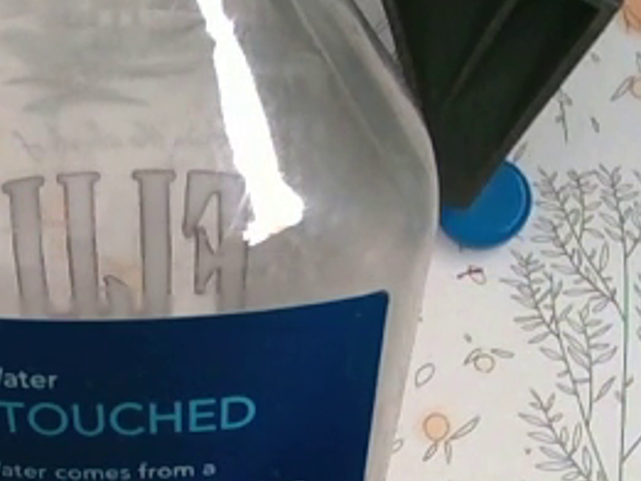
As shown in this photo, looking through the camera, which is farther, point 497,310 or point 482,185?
point 497,310

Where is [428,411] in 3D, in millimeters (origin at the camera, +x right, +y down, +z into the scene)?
(35, 57, 325)

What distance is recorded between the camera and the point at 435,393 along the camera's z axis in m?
0.33

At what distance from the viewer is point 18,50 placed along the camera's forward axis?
0.229ft

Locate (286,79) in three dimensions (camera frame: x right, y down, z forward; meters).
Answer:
(-0.003, -0.012, 0.075)

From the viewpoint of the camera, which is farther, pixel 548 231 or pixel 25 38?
pixel 548 231

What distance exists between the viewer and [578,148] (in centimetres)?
35.3

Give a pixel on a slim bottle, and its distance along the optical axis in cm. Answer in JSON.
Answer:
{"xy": [136, 236], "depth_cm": 6.9}

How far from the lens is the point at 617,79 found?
1.183 feet

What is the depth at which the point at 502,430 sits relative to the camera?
12.69 inches

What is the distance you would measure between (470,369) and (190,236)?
0.884 ft

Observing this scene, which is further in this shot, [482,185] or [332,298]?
[482,185]

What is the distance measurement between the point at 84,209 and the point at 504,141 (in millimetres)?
242

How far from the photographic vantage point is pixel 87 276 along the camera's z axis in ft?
0.23

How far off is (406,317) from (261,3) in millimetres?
28

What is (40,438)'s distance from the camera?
0.07 m

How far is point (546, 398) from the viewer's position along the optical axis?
0.33 m
